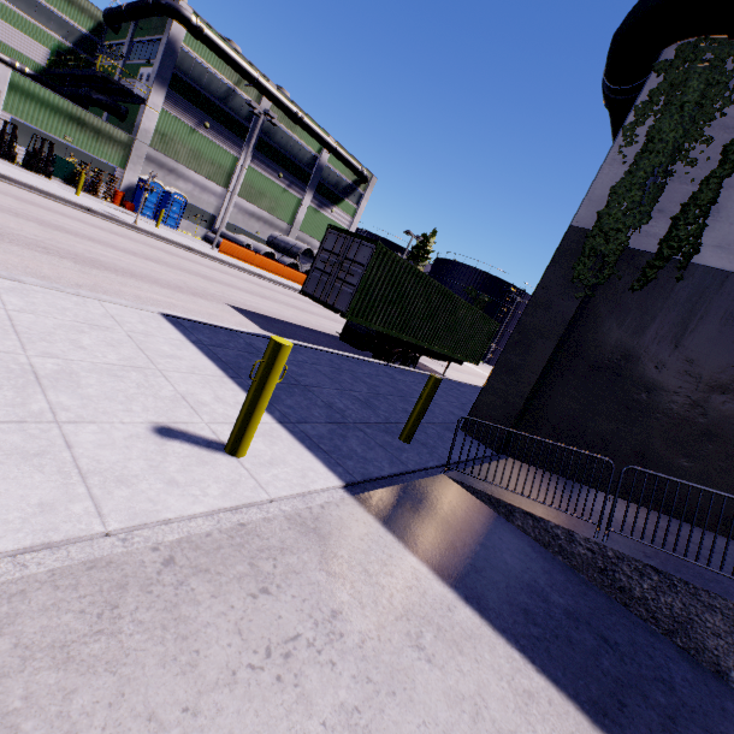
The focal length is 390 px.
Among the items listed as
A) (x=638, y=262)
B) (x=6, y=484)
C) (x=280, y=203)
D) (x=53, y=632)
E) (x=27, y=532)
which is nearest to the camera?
(x=53, y=632)

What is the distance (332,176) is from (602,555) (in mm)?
45511

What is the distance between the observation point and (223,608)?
219 cm

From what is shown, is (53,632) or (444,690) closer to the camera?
(53,632)

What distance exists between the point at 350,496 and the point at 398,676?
71.4 inches

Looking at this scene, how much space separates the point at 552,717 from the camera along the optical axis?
2504 millimetres

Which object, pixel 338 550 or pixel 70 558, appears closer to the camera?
pixel 70 558

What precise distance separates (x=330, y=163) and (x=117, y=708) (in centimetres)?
4674

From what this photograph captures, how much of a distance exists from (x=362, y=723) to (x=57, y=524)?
1.98 meters

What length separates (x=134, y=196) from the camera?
30.0 meters

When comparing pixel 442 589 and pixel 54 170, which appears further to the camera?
pixel 54 170

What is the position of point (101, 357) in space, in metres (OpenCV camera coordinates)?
(-2.99, -0.10, 4.33)

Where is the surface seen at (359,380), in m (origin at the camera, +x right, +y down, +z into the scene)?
(-0.19, 0.32, 9.01)

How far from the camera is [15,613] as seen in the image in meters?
1.73

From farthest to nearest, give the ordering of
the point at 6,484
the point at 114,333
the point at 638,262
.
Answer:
the point at 638,262, the point at 114,333, the point at 6,484

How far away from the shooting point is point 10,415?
283cm

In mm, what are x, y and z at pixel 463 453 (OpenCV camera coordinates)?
(1807, 1608, 7219)

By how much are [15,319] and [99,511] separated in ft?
10.7

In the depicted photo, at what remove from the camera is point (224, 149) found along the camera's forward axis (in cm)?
3375

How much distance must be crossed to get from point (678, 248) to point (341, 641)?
8.66m

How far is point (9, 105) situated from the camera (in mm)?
23902

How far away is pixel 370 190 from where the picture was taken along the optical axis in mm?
47211

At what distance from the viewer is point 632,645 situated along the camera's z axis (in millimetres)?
3713
